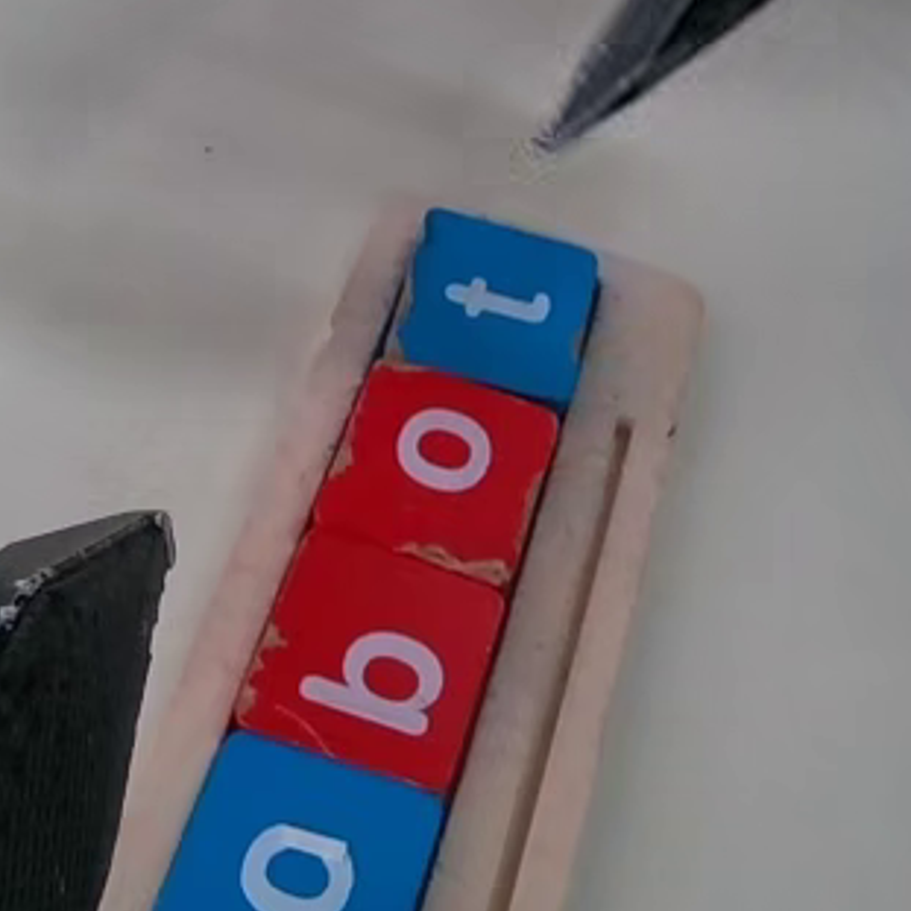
<question>For my lab report, what is the width of the red tile near (x=367, y=672) in cm? Answer in JSON.</question>
<answer>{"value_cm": 3.2}</answer>
